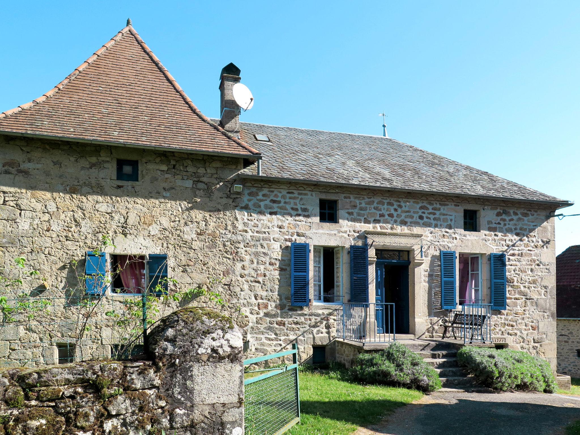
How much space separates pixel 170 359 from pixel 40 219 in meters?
6.56

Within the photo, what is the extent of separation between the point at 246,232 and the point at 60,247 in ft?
12.1

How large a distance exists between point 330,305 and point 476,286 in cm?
418

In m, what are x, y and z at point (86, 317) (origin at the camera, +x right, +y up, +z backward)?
(-2.26, -1.11, -5.52)

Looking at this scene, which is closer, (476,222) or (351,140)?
(476,222)

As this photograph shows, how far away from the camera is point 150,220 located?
995cm

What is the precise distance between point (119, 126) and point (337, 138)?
7286 mm

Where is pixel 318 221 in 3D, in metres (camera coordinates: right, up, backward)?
(0.65, -0.10, -11.39)

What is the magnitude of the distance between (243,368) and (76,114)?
7615mm

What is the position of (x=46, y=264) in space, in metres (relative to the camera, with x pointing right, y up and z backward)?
(-4.55, -0.88, -9.27)

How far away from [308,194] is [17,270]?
6.06 meters

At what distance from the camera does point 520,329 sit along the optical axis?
12.7m

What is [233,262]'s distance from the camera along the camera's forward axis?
10.5 m

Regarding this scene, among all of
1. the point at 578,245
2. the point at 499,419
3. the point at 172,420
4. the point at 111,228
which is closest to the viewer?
the point at 172,420

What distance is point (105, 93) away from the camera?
10680 millimetres

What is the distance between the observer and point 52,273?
9.30 meters

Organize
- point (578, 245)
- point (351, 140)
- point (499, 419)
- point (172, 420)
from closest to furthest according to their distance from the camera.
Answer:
1. point (172, 420)
2. point (499, 419)
3. point (351, 140)
4. point (578, 245)

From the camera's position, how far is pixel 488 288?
494 inches

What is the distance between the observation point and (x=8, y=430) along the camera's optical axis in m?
3.57

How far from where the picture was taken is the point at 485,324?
1231 centimetres

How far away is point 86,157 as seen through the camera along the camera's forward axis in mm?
9719

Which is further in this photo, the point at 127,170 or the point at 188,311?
the point at 127,170

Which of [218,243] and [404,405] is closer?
[404,405]
